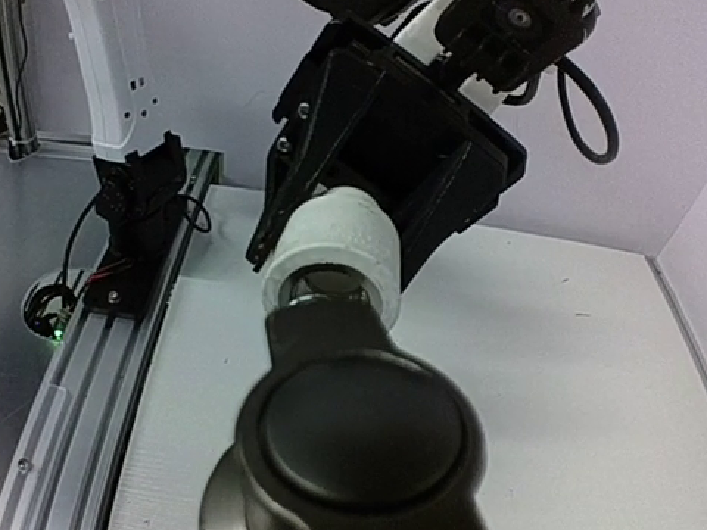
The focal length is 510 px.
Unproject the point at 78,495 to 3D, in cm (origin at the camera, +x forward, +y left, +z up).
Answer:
(34.7, 22.4, -19.2)

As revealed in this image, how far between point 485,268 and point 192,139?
0.44 m

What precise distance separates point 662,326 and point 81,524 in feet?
2.47

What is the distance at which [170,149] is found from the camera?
0.46 meters

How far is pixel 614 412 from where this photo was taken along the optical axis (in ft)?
1.73

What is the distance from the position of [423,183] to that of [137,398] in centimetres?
37.4

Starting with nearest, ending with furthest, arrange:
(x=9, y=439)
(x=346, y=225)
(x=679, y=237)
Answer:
1. (x=346, y=225)
2. (x=9, y=439)
3. (x=679, y=237)

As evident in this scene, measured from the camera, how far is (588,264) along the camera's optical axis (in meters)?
0.72

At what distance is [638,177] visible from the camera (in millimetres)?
692

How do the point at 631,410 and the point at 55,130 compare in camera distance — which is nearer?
the point at 631,410

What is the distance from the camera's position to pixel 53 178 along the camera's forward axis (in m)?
0.61

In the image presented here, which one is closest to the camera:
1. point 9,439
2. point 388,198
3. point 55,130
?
point 388,198

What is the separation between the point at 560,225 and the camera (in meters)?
0.75

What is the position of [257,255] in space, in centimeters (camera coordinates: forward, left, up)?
(15.7, 3.0, 0.3)

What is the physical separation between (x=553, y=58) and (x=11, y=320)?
0.54 m

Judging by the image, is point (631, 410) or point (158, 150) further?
point (631, 410)

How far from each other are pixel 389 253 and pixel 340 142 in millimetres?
49

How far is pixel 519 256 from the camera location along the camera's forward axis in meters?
0.69

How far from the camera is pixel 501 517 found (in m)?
0.42

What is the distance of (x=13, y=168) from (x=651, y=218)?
100.0 cm

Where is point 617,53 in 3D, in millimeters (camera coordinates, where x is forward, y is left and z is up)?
(560, -346, 271)

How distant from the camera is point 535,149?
2.170 feet

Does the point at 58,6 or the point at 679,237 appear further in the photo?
the point at 679,237
